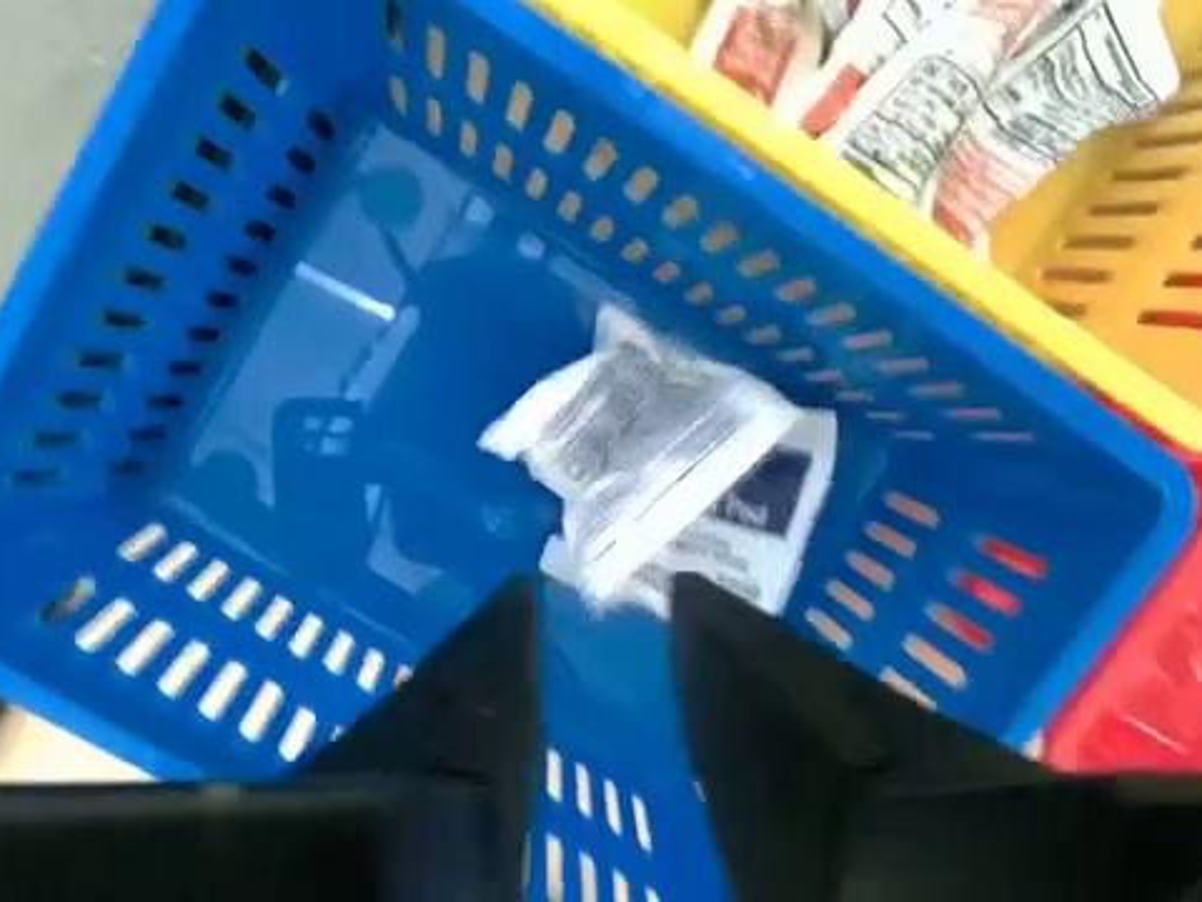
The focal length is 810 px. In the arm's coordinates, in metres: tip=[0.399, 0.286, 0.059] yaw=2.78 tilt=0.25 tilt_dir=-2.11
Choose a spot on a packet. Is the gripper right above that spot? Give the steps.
Packet: pixel (667, 464)
Where the gripper would land: (566, 537)
Error right in the picture ≈ 0.017 m
Error up in the picture ≈ 0.014 m
Picture right, in the arm's axes = (cos(yaw), sin(yaw)) = (cos(2.78), sin(2.78)) = (-0.935, 0.354)
Picture up, in the arm's axes = (-sin(yaw), cos(yaw)) = (-0.354, -0.935)
Move = error right · picture right + error up · picture up = 0.017 · (-0.935, 0.354) + 0.014 · (-0.354, -0.935) = (-0.021, -0.007) m
New position = tip + move = (0.399, 0.286) + (-0.021, -0.007) = (0.378, 0.279) m
Distance to move = √((-0.021)² + (-0.007)²) = 0.022 m
Lined up (within 0.02 m)? 0.022 ≥ 0.02, so no
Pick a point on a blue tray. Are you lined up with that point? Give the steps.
Blue tray: pixel (191, 429)
Where the gripper would land: (566, 537)
Error right in the picture ≈ -0.071 m
Error up in the picture ≈ 0.020 m
Picture right, in the arm's axes = (cos(yaw), sin(yaw)) = (cos(2.78), sin(2.78)) = (-0.935, 0.354)
Picture up, in the arm's axes = (-sin(yaw), cos(yaw)) = (-0.354, -0.935)
Move = error right · picture right + error up · picture up = -0.071 · (-0.935, 0.354) + 0.020 · (-0.354, -0.935) = (0.059, -0.044) m
New position = tip + move = (0.399, 0.286) + (0.059, -0.044) = (0.458, 0.242) m
Distance to move = √(0.059² + (-0.044)²) = 0.074 m
Lined up (within 0.02 m)? 0.074 ≥ 0.02, so no
